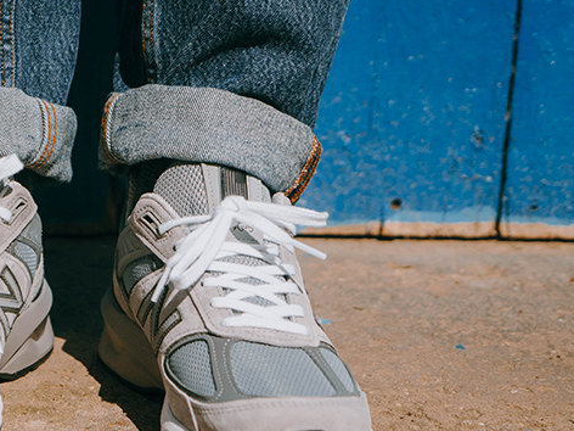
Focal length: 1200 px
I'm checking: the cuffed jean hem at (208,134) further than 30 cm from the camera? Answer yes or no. yes
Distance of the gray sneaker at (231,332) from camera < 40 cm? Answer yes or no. no
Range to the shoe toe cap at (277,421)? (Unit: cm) 60.3
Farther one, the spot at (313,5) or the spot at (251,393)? spot at (313,5)
